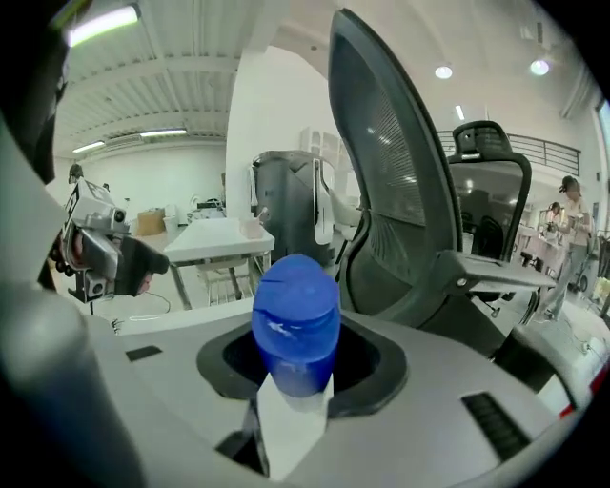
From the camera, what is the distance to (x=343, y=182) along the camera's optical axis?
2745mm

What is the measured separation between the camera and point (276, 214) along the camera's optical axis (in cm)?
113.5

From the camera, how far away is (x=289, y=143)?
2143 millimetres

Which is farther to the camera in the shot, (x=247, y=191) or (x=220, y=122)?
(x=220, y=122)

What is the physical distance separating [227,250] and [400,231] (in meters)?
0.60

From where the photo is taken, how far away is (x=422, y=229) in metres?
0.16

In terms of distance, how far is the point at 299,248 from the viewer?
1.23 m

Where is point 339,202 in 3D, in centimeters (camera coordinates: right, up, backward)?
(24.7, 27.9, -101.4)

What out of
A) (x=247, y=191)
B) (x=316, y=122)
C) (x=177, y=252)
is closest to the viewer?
(x=177, y=252)

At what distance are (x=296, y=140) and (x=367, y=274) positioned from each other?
2.57 m

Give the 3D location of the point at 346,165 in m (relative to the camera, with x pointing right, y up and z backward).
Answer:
(0.819, 1.520, -2.657)

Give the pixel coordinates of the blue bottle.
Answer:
(296,325)

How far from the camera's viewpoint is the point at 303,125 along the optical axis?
2.12m

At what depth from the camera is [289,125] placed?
6.659 ft

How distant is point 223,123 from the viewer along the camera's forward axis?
8.681 ft

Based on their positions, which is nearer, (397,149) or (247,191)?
(397,149)

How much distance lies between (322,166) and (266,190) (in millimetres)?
520

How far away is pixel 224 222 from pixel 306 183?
2.275 ft
